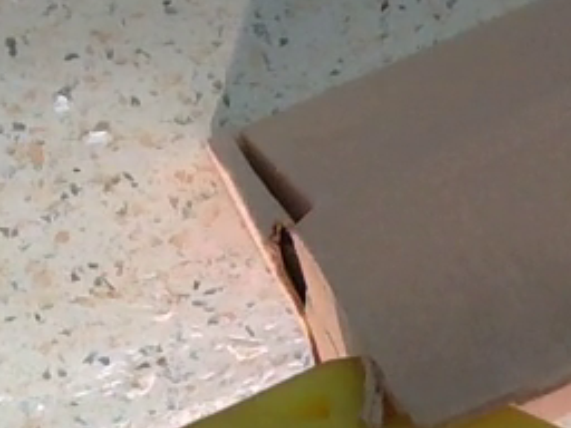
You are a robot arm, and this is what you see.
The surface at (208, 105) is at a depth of 204 millimetres.
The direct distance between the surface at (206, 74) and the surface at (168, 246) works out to 41 millimetres.
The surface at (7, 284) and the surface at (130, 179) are 36 millimetres apart.
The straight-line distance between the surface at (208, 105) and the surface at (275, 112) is 16 millimetres.
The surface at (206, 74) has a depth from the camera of 202 millimetres.
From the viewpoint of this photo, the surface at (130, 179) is 205 millimetres away.
